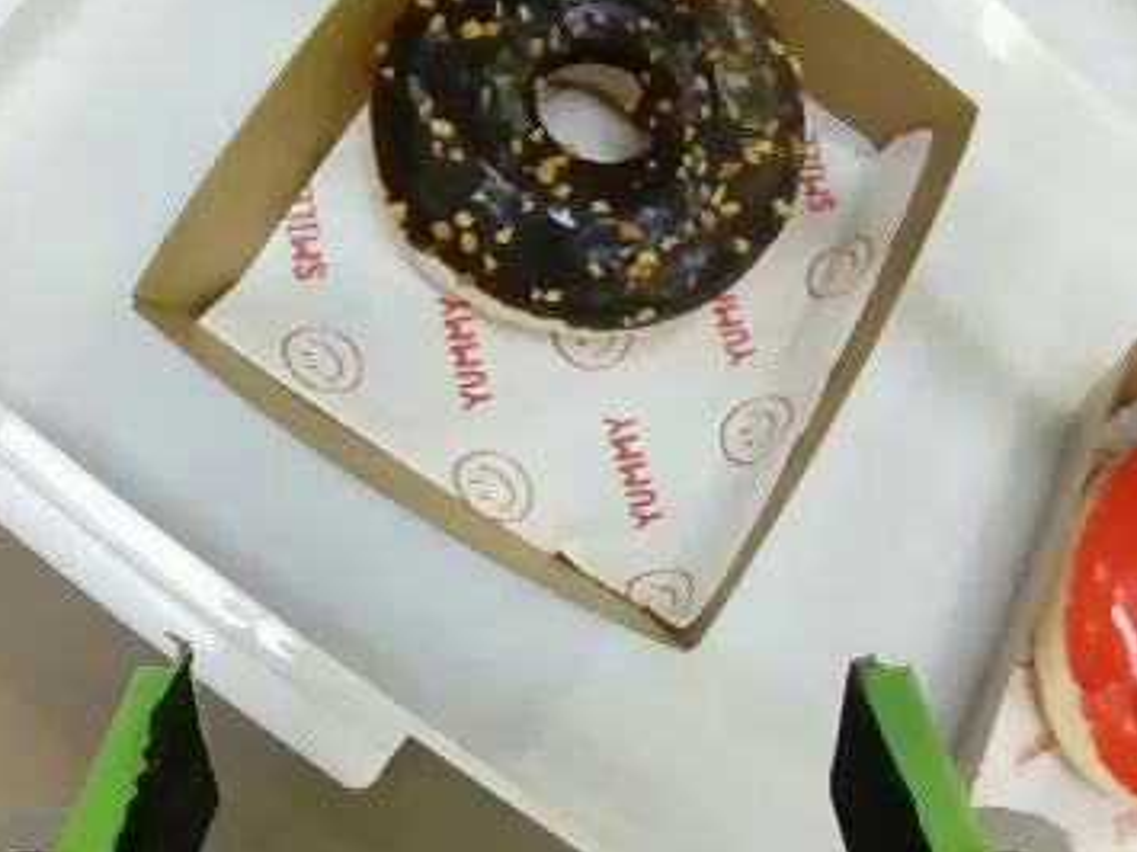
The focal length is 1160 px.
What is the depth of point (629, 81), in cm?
24.6
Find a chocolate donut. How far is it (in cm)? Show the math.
Location: (565, 241)
Edges: (373, 126), (802, 126)
Size in the image = 802 - 373 = 429 px
True size ~ 8.8 cm
Distance = focal length * true size / size in the image = 1160 * 8.8 / 429 = 23.8 cm
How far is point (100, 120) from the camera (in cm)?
24.2
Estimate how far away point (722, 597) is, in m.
0.223
